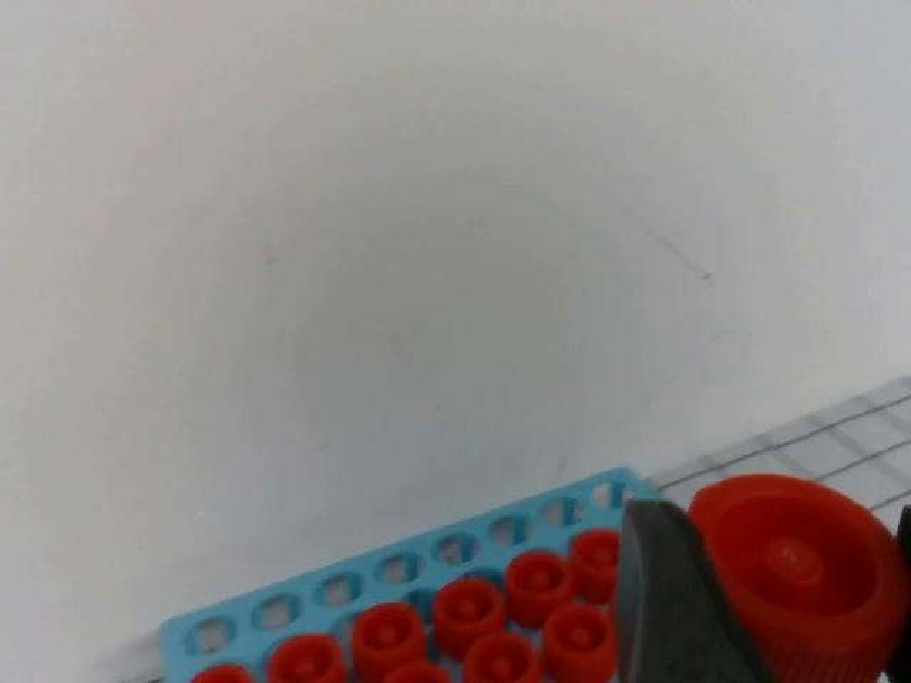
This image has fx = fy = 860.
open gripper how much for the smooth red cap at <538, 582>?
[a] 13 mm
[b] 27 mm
[b]
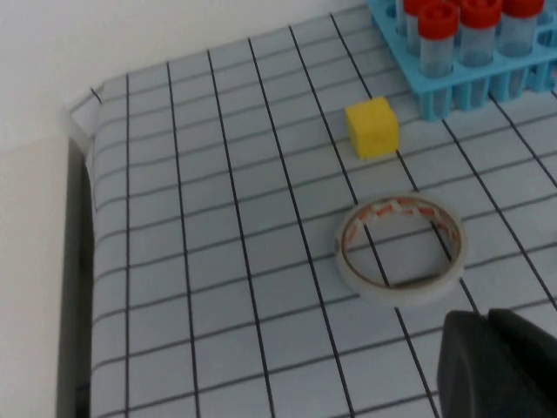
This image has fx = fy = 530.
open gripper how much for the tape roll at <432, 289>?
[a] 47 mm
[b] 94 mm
[b]
